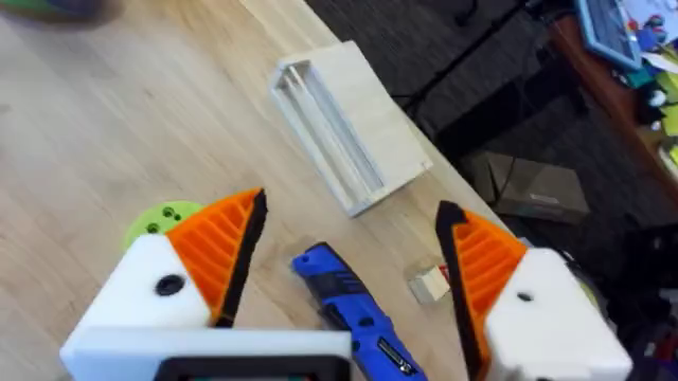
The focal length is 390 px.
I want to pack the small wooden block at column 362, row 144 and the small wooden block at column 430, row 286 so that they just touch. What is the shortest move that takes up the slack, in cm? ~9.6 centimeters
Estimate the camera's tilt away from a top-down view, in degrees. ~33°
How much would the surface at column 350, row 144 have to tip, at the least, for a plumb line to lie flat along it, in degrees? ~13°
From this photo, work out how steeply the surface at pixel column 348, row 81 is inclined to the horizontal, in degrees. ~0°
